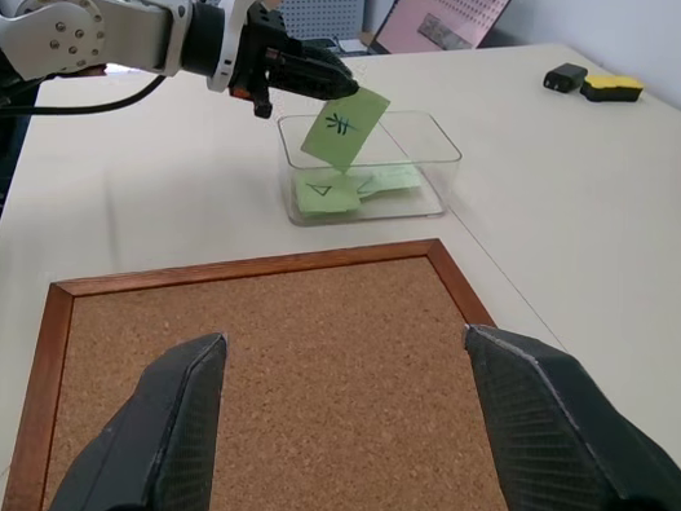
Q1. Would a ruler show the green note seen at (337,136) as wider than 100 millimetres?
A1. No.

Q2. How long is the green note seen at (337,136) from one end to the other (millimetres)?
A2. I make the green note seen at (337,136) about 72 millimetres.

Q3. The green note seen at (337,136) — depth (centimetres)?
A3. Estimated at 45.8 centimetres.

